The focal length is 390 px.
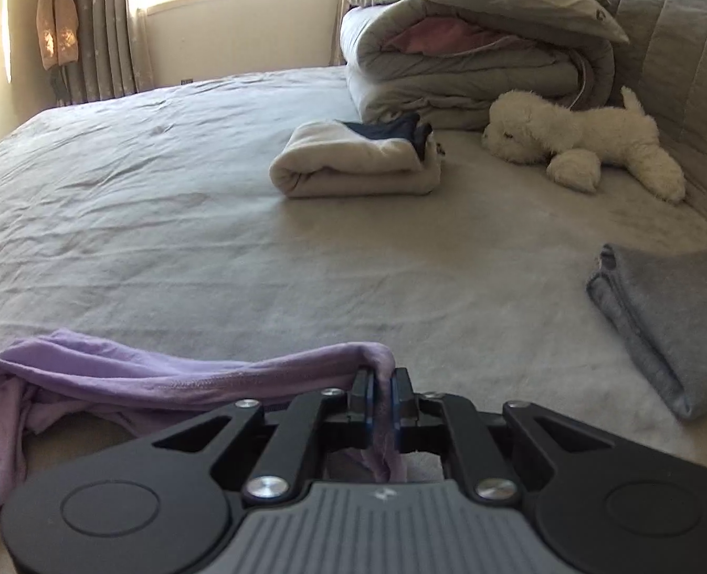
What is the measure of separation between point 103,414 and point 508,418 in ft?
0.672

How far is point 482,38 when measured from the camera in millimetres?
525

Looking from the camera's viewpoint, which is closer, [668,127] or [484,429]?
[484,429]

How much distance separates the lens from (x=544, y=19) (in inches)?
18.20

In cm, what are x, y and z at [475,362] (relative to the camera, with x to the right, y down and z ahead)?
(7.9, 4.9, 24.2)

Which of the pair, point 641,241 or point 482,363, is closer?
point 482,363

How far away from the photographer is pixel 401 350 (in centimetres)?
25.4

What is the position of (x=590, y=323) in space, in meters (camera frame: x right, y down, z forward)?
(0.183, 0.029, 0.261)

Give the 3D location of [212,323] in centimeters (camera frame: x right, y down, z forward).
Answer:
(-10.6, 2.7, 27.8)

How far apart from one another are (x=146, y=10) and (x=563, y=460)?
274.7 centimetres

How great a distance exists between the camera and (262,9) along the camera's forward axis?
185.2 cm

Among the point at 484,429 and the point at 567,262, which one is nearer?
the point at 484,429

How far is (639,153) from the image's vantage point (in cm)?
41.5

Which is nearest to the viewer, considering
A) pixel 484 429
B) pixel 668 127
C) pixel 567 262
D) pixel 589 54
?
pixel 484 429

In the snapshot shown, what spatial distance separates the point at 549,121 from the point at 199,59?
2.316 metres

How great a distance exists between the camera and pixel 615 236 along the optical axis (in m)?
0.350

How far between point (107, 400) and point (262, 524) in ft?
0.523

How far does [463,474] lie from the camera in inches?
2.34

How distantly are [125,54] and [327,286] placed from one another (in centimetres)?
248.0

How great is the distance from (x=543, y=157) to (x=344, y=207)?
0.984ft

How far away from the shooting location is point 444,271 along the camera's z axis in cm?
32.0

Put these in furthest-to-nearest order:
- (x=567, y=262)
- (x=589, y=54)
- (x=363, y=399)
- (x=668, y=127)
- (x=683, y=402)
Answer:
(x=589, y=54)
(x=668, y=127)
(x=567, y=262)
(x=683, y=402)
(x=363, y=399)

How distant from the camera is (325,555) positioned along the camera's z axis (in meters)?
0.043
